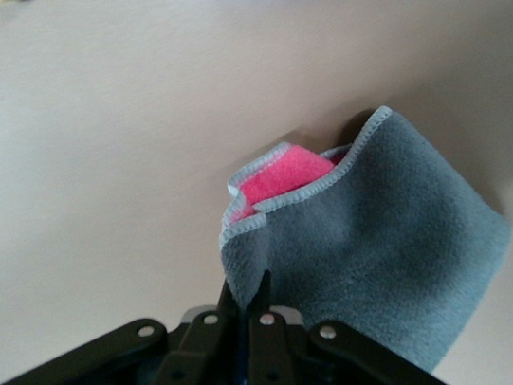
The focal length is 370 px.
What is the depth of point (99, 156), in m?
0.210
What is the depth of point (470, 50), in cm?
15.8
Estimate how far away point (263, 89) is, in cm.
17.8
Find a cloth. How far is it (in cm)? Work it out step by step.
Pixel: (387, 247)
Edges: (231, 179), (497, 269)
Size in pixels = √((497 − 231)² + (269 − 179)²) = 281 px
Physical size ≈ 13.5 cm
Depth = focal length × physical size / size in pixels = 370 × 13.5 / 281 = 17.8 cm
